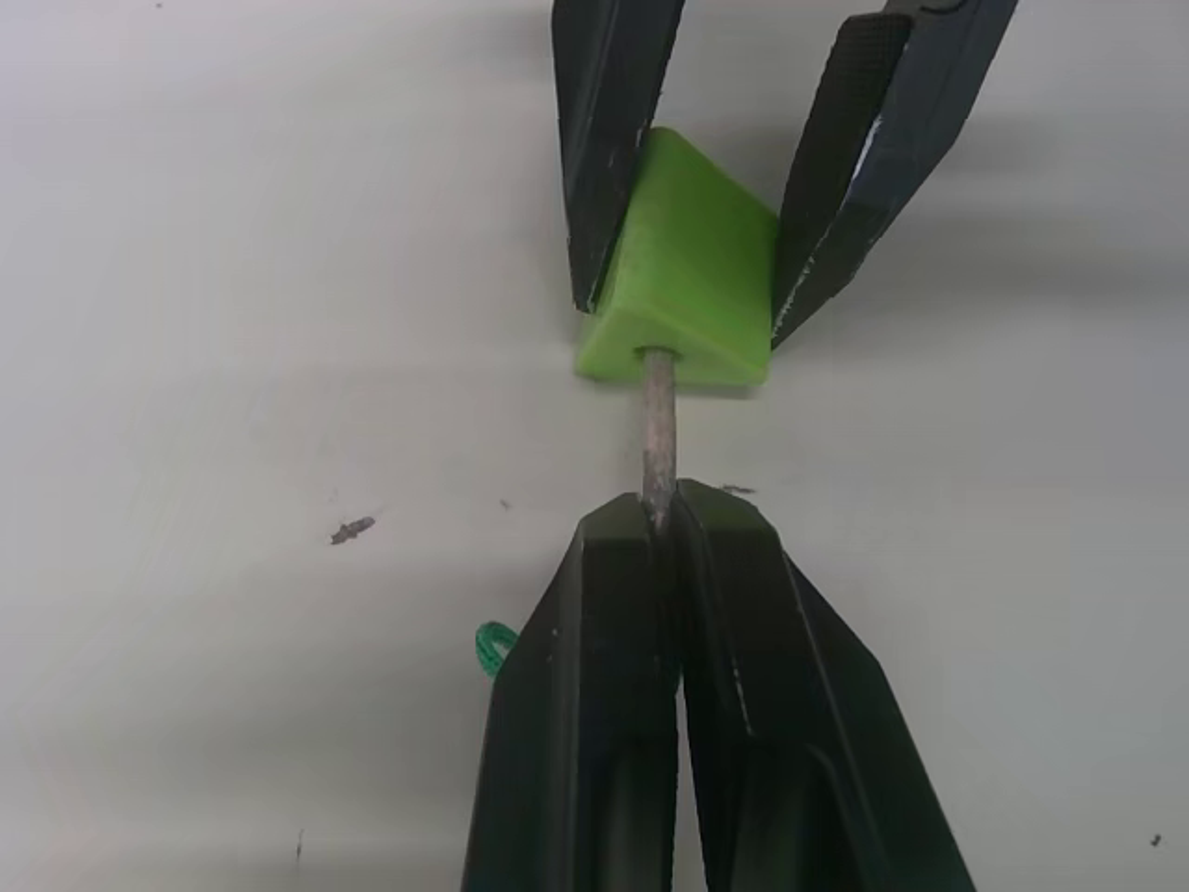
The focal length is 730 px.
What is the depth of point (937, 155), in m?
0.094
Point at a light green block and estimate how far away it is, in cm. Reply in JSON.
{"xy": [688, 288], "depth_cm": 10.6}
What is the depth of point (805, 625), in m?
0.066
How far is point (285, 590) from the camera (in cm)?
11.5
